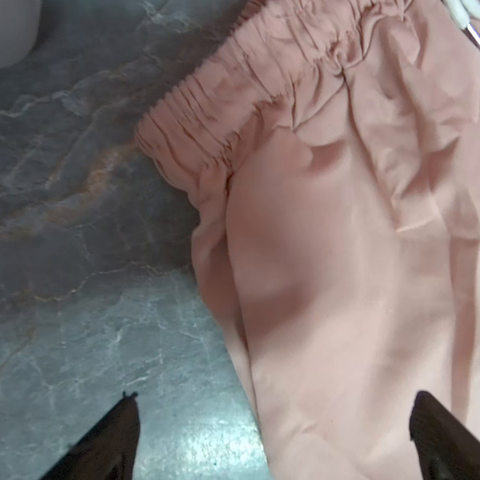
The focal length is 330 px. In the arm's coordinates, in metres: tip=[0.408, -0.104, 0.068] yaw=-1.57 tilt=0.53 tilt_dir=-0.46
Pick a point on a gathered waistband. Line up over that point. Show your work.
Gathered waistband: at (268, 89)
Spot straight below the gripper: (249, 364)
Offset right in the picture ≈ 0.009 m
Offset up in the picture ≈ 0.104 m
Picture right, in the arm's axes = (cos(yaw), sin(yaw)) = (cos(-1.57), sin(-1.57)) = (0.001, -1.000)
Picture up, in the arm's axes = (-sin(yaw), cos(yaw)) = (1.000, 0.001)
Move = offset right × picture right + offset up × picture up = 0.009 × (0.001, -1.000) + 0.104 × (1.000, 0.001) = (0.104, -0.009) m
Goal = tip + move = (0.408, -0.104) + (0.104, -0.009) = (0.512, -0.113) m
Distance to move = √(0.104² + (-0.009)²) = 0.104 m
Lined up before the move (within 0.02 m)? 0.104 ≥ 0.02, so no
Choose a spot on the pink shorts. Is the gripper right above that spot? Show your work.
Pink shorts: at (442, 266)
Spot straight below the gripper: (249, 364)
Offset right in the picture ≈ 0.091 m
Offset up in the picture ≈ 0.034 m
Picture right, in the arm's axes = (cos(yaw), sin(yaw)) = (cos(-1.57), sin(-1.57)) = (0.001, -1.000)
Picture up, in the arm's axes = (-sin(yaw), cos(yaw)) = (1.000, 0.001)
Move = offset right × picture right + offset up × picture up = 0.091 × (0.001, -1.000) + 0.034 × (1.000, 0.001) = (0.034, -0.091) m
Goal = tip + move = (0.408, -0.104) + (0.034, -0.091) = (0.442, -0.195) m
Distance to move = √(0.034² + (-0.091)²) = 0.097 m
Lined up (within 0.02 m)? 0.097 ≥ 0.02, so no
